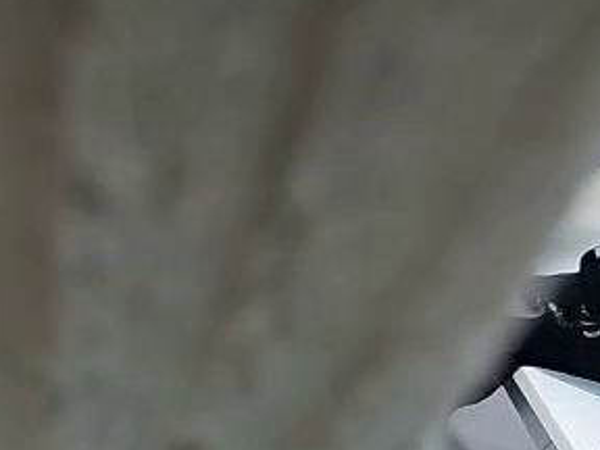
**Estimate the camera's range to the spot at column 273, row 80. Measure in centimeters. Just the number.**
4.1

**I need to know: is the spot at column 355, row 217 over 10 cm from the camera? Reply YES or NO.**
NO.

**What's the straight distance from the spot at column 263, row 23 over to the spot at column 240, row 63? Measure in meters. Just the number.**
0.003

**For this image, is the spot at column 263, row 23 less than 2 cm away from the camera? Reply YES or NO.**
NO.

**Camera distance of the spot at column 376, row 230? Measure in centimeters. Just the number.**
4.7

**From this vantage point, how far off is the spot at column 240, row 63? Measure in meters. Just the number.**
0.040

